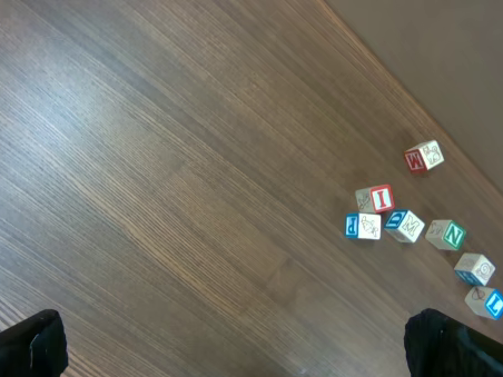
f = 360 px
How far is the top cube located at (423,156) from where the fingertips are? I need it in centimetres. Just the number.
44.1

How far is the green-faced cube located at (445,235) from where the fingertips are? I need it in centimetres. Just the number.
44.9

